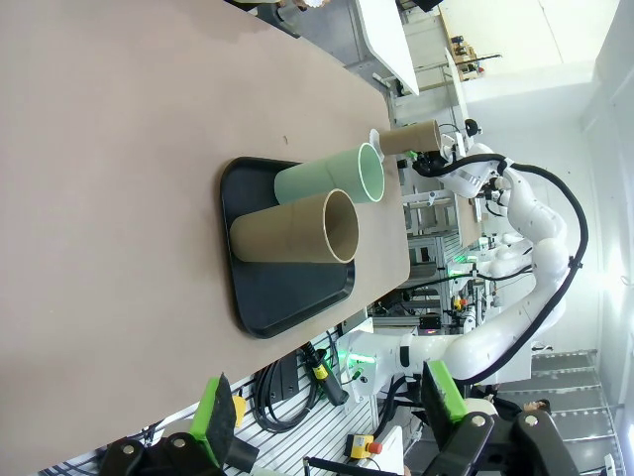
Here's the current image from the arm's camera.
Query: Estimate how far from the lens the spot at <41, 160> is. Use a full sentence.
Result: The depth of the spot at <41, 160> is 26.8 cm.
Query: how far the spot at <41, 160> from the spot at <316, 346>
Use a full sentence.
Result: The actual distance between the spot at <41, 160> and the spot at <316, 346> is close to 75.8 cm.
Query: So how far away from us is the spot at <546, 96> in this picture? Use a full sentence.
Result: Along the camera's viewing axis, the spot at <546, 96> is 313.0 cm out.
Query: In this picture, how far from the camera is the spot at <448, 151>? Use a full sentence.
Result: The camera sees the spot at <448, 151> at a depth of 97.4 cm.
Query: From the spot at <417, 112>, how far is the spot at <222, 54>? Use a full sentence.
Result: Measured in 3D, the distance from the spot at <417, 112> to the spot at <222, 54> is 377.9 cm.
Query: What's the camera depth reading for the spot at <417, 112>? Use a full sentence.
Result: The camera is separated from the spot at <417, 112> by 383.5 cm.
Query: farther from camera: the spot at <316, 346> or the spot at <222, 54>? Use a full sentence.
Result: Comparing the spot at <316, 346> with the spot at <222, 54>, the object at greater depth is the spot at <316, 346>.
Query: Checking: how far is the spot at <546, 96> from the spot at <253, 100>? Use a full sentence.
Result: In the real scene, the spot at <546, 96> and the spot at <253, 100> are separated by 391.4 cm, point to point.
